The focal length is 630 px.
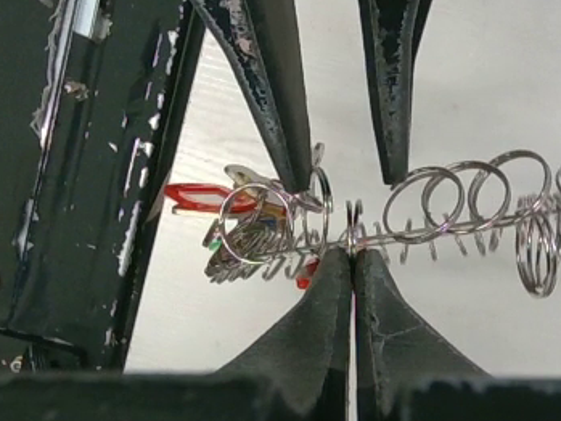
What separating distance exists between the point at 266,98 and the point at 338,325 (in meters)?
0.051

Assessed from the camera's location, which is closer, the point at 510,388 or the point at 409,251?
the point at 510,388

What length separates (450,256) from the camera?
0.371 meters

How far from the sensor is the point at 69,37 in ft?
1.222

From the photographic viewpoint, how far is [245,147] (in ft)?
1.231

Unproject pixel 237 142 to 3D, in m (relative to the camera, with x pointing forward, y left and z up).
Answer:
(0.375, 0.025, 0.040)

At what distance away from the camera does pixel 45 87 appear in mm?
378

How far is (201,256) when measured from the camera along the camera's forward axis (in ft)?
1.278

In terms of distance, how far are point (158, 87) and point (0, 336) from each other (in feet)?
0.587

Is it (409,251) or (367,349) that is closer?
(367,349)

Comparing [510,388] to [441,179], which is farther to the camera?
[441,179]

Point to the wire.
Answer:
[356, 232]

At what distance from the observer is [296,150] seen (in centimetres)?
13.6

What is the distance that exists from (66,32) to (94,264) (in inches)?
5.36

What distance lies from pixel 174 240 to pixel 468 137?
0.186 m

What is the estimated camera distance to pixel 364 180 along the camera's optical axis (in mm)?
369

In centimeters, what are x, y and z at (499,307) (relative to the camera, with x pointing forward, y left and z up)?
(37.3, -13.4, -6.0)

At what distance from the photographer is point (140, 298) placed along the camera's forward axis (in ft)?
1.309
